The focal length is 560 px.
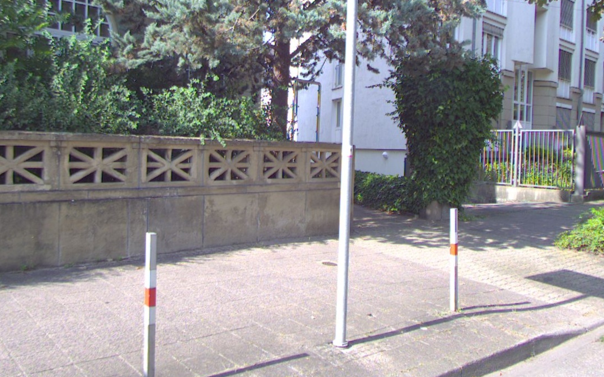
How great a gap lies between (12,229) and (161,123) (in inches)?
88.0

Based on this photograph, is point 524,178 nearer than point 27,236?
No

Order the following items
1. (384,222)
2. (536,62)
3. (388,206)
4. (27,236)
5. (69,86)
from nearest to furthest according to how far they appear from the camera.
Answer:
(27,236)
(69,86)
(384,222)
(388,206)
(536,62)

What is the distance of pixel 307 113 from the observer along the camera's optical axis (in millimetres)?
32882

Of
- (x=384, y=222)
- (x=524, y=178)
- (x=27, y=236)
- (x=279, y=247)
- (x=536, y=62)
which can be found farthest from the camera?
(x=536, y=62)

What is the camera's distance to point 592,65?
3328cm

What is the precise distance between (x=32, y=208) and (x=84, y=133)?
92cm

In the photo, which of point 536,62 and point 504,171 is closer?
point 504,171

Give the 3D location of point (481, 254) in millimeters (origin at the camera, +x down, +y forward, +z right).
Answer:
(873, 7889, 2455)

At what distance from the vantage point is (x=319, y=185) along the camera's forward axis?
8.56 metres

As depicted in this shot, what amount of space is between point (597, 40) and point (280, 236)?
3265cm

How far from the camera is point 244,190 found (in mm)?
7501

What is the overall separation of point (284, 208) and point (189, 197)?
1624mm

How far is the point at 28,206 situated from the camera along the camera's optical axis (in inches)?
216

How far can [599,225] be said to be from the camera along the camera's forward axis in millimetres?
8913

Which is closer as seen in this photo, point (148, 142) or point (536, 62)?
point (148, 142)

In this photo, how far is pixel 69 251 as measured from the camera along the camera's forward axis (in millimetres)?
5821

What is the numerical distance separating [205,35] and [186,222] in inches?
88.6

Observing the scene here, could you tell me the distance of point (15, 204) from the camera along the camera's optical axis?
5408 millimetres

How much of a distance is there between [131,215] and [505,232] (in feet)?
21.3

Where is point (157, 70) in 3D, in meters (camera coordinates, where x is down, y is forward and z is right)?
(-1.86, 8.89, -2.38)

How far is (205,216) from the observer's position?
23.1 feet

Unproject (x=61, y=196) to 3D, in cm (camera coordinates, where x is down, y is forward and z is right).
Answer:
(8, 576, -255)
